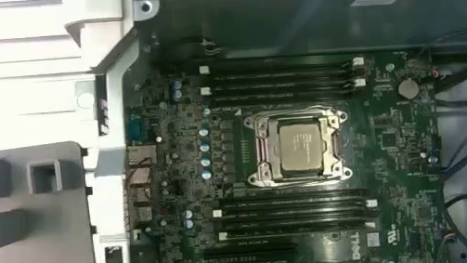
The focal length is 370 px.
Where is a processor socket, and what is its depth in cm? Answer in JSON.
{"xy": [295, 140], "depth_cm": 35.3}
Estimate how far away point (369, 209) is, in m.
0.343
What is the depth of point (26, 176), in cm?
36.4
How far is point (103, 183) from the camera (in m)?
0.205
